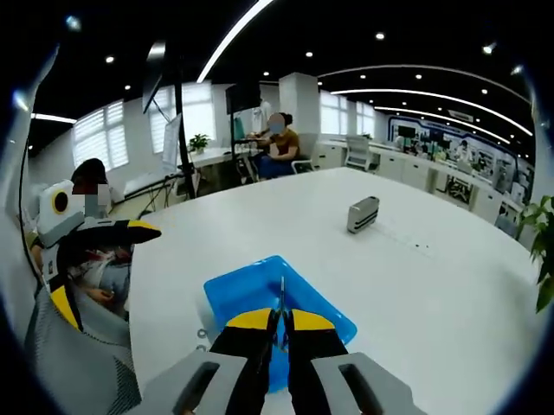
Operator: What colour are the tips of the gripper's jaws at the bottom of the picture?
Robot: Yellow and black
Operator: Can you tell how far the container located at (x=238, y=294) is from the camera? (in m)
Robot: 0.25
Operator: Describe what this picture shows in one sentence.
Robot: A gripper reaches over a blue tray on a large white table in a bright office, with people sitting in the background and another robot arm on the left.
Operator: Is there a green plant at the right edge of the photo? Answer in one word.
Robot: Yes
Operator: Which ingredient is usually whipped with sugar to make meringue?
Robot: Egg whites
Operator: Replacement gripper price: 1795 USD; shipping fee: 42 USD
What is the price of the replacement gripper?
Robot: The replacement gripper costs 1795 USD.
